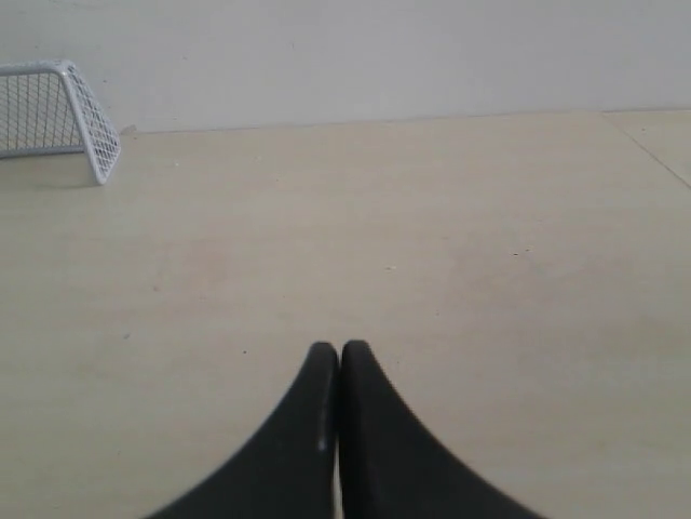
I need to know which of the spot at pixel (393, 383) and the spot at pixel (544, 226) is farther from the camera. Answer: the spot at pixel (544, 226)
What's the distance from my viewpoint to the goal? Not visible? Then just say missing. Answer: 24.4 in
For this image, determine the depth of the spot at pixel (175, 396). Answer: 13.2 in
From this vantage point, how far off is the tabletop seen at (648, 146)? Not visible? Then just say missing. Answer: 23.6 in
